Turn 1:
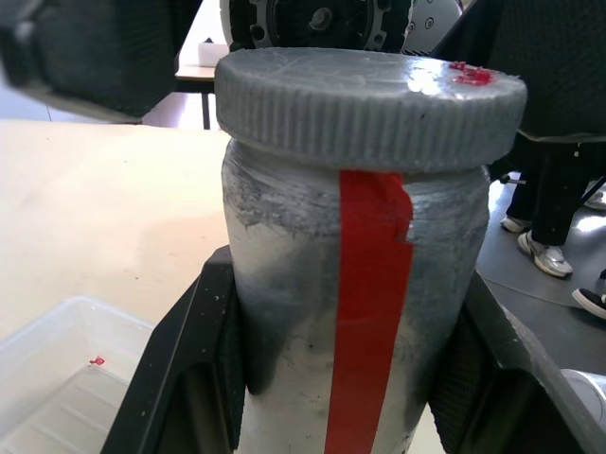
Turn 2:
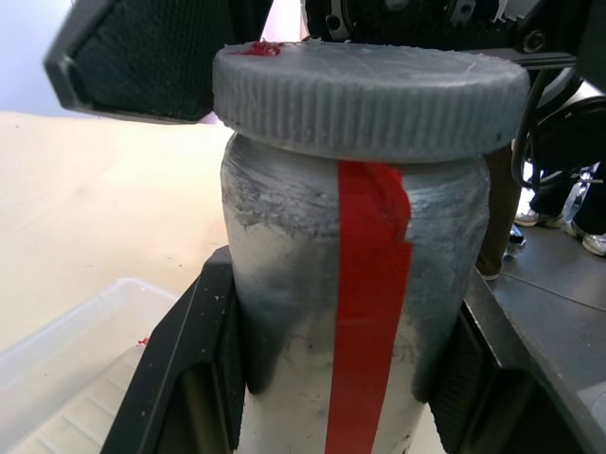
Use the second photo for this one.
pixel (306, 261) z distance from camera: 6 centimetres
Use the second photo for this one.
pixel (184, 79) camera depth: 7 centimetres
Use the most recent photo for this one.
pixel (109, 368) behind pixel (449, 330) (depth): 15 centimetres
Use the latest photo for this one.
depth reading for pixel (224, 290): 7 centimetres
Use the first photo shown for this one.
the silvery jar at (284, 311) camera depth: 6 centimetres
